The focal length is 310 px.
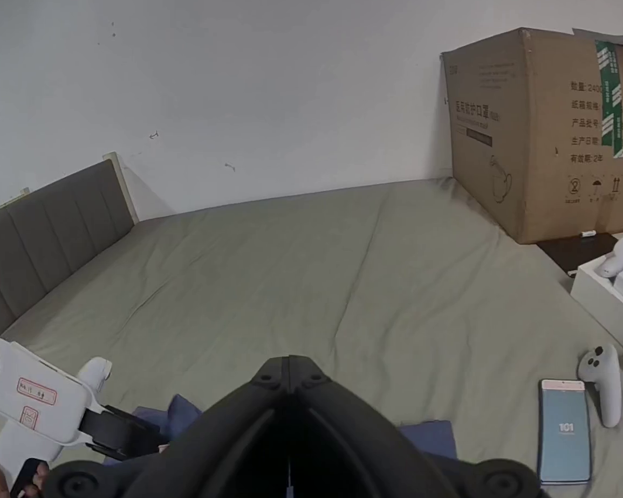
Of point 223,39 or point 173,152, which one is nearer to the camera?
point 223,39

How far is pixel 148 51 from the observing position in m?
1.02

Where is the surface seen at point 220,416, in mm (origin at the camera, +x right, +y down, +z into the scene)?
(-23, 45, 71)

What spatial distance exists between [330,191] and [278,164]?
0.24 meters

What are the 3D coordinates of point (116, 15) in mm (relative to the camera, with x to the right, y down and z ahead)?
(-871, -1066, 928)

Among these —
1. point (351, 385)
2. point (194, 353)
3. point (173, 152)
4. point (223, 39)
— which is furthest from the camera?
point (173, 152)

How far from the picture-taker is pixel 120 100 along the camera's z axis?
3.706ft

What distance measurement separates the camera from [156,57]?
1.03 m

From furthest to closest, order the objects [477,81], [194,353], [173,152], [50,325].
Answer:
[173,152] > [477,81] > [50,325] > [194,353]

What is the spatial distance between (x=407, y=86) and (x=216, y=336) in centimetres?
107.5

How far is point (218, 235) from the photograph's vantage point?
100.3 cm

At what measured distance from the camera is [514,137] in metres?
0.60

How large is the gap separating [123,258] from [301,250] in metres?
0.68

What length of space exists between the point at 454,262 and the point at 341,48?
0.88m

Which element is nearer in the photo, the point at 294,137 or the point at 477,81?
the point at 477,81

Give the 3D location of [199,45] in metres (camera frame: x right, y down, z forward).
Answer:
(-0.445, -0.833, 1.008)

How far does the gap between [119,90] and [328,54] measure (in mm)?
967

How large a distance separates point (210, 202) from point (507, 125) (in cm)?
119.5

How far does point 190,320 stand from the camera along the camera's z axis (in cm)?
60.3

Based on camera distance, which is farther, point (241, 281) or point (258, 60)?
point (258, 60)

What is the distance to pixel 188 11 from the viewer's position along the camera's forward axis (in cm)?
93.4

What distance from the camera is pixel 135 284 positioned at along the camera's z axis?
2.592 feet

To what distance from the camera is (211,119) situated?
1159 millimetres
